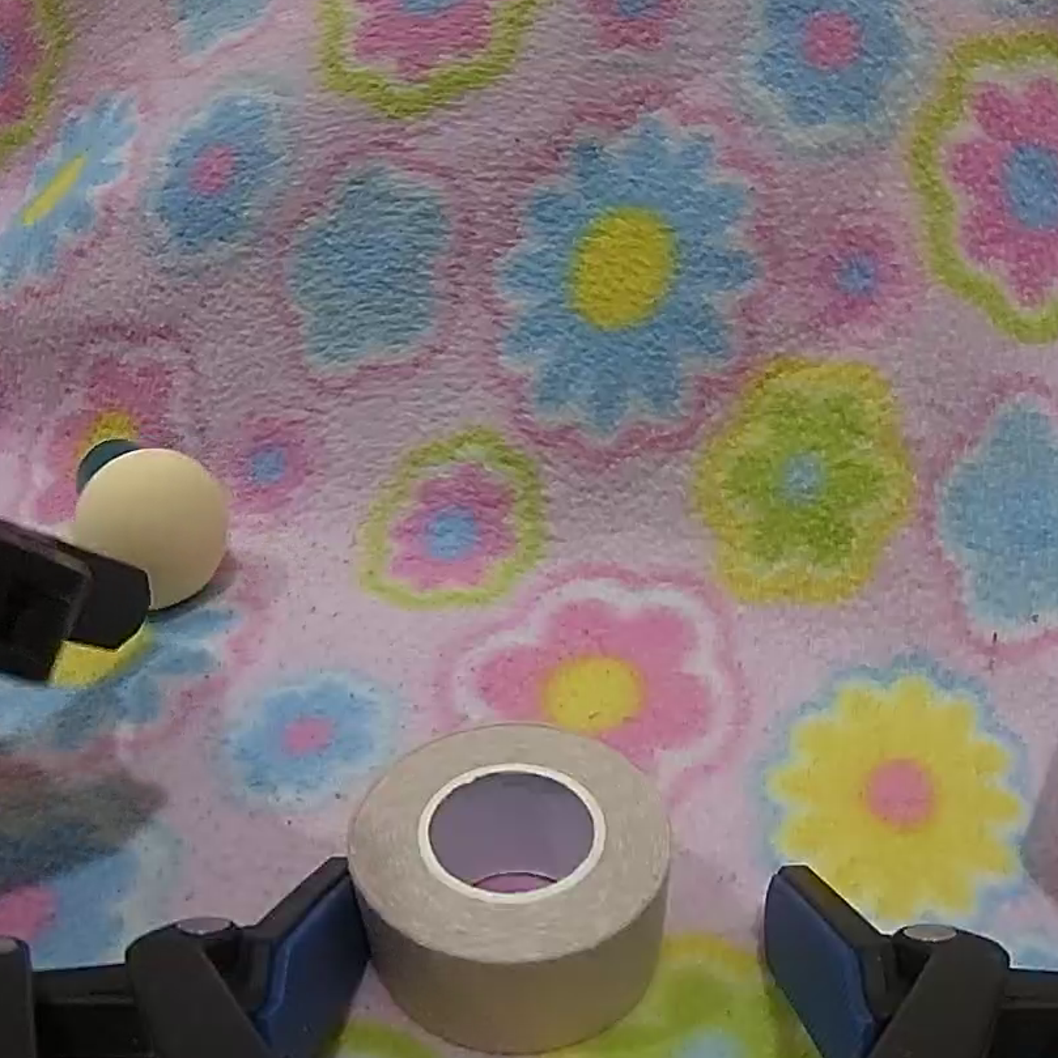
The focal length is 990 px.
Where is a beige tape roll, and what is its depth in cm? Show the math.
Location: (509, 854)
Edge pixels: (496, 1052), (519, 724)
Span in pixels = √((519 − 496)² + (1052 − 724)²) = 329 px
Physical span ≈ 4.7 cm
Distance from the camera = focal length × physical span / span in pixels = 990 × 4.7 / 329 = 14.1 cm
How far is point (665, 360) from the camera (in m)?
0.220
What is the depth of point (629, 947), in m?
0.121
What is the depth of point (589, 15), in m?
0.198
